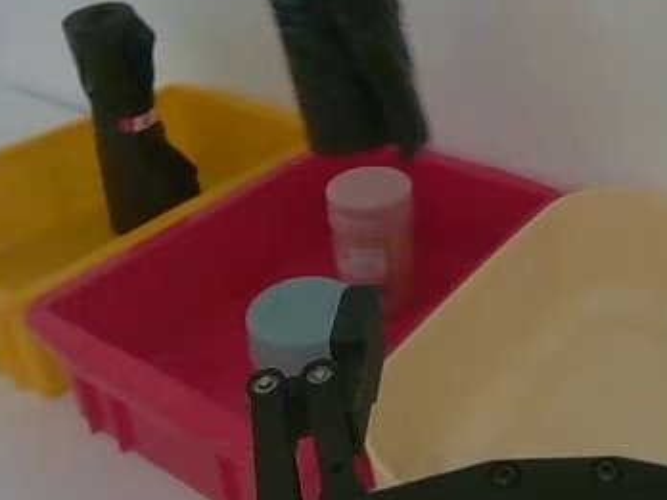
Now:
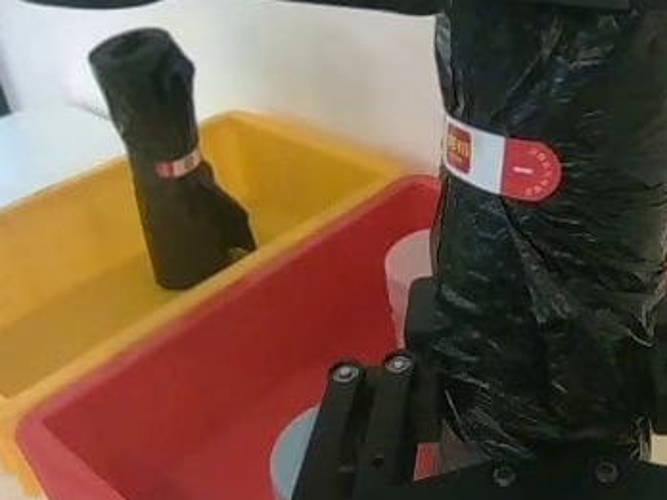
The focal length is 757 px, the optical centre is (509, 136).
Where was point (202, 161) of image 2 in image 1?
[157, 120]
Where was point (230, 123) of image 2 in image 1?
[175, 95]
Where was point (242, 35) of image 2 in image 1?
[185, 16]
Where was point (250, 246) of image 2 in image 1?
[197, 196]
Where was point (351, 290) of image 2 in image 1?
[292, 224]
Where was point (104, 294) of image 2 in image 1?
[64, 239]
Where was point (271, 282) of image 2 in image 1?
[228, 210]
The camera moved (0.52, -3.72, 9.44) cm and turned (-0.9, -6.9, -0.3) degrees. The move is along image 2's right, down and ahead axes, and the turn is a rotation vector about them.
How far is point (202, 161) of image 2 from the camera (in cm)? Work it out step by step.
Match in image 1: (157, 120)
Lens distortion: small
With the camera's turn undone = (157, 120) rotated by (0.9, 6.9, 0.3) degrees = (262, 108)
Parallax in x = 262 - 202 = 60 px
Pixels from centre = 262 - 509 = -247 px
Depth = (focal length * move right - pixels from centre * move ahead) / parallax = (757 * 0.52 - (-247) * 9.44) / 60 = (393.64 - (-2331.68)) / 60 = 2725.32 / 60 = 45.4 cm
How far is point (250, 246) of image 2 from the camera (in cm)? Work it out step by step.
Match in image 1: (197, 196)
Lens distortion: small
With the camera's turn undone = (197, 196) rotated by (0.9, 6.9, 0.3) degrees = (299, 181)
Parallax in y = 181 - 246 = -65 px
Pixels from centre = 181 - 136 = 45 px
Depth = (focal length * move down - pixels from centre * move ahead) / parallax = (757 * (-3.72) - 45 * 9.44) / (-65) = (-2816.04 - 424.8) / (-65) = -3240.84 / (-65) = 49.9 cm
